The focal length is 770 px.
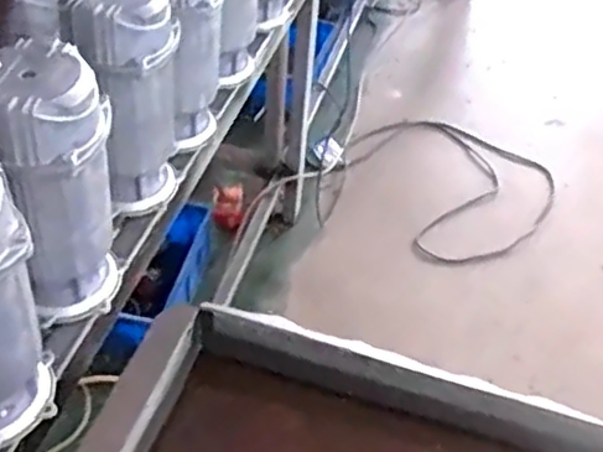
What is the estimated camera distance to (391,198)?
89.92 inches

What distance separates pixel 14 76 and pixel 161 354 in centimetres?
33.2

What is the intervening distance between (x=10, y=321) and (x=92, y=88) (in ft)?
0.741

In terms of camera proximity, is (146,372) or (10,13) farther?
(10,13)

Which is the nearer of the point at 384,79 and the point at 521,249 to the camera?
the point at 521,249

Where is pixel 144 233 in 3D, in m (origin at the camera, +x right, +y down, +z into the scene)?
(-0.203, 0.009, 1.003)

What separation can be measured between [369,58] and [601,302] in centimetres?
126.9

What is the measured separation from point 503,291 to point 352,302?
1.337 feet

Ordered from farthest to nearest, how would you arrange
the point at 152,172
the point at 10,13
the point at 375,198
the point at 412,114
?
the point at 412,114, the point at 375,198, the point at 10,13, the point at 152,172

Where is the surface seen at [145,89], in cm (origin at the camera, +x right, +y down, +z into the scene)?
(-18.0, -15.8, 88.6)

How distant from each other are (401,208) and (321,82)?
20.70 inches

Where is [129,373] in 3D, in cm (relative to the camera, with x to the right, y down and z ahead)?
(-18.4, 15.7, 83.9)

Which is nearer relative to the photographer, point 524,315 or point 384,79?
point 524,315

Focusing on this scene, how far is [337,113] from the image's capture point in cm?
246.3

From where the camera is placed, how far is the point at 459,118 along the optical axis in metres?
2.678

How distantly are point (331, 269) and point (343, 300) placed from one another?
0.095m

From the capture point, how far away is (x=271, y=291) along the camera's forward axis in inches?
78.17

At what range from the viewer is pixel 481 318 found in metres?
2.028

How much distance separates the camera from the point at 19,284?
0.661 metres

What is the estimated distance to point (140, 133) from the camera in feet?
3.025

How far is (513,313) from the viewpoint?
6.648 feet

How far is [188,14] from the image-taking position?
0.938 meters

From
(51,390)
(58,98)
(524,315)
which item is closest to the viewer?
(58,98)
